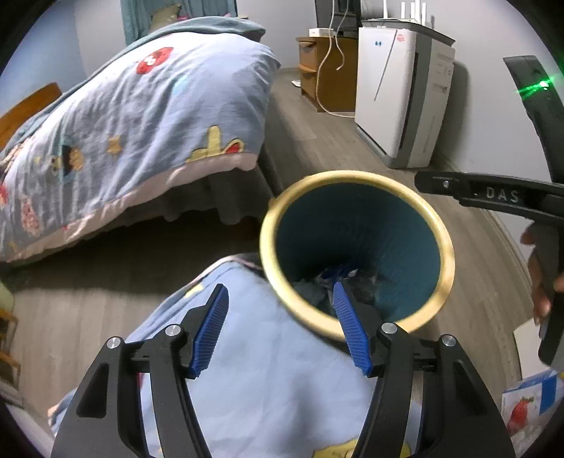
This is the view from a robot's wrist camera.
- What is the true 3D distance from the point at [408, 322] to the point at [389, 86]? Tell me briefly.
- Looks like 79.2 cm.
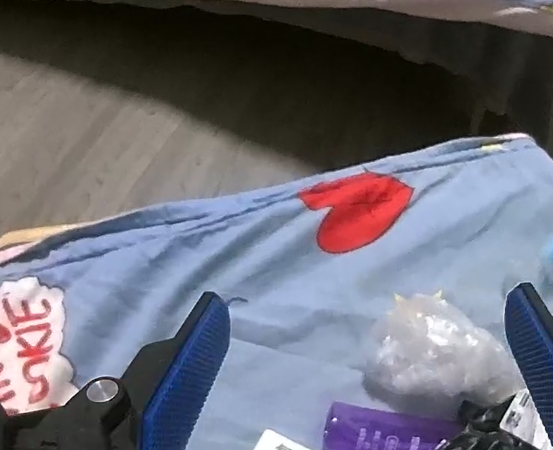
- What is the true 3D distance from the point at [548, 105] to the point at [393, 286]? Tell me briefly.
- Looks like 46.1 cm.
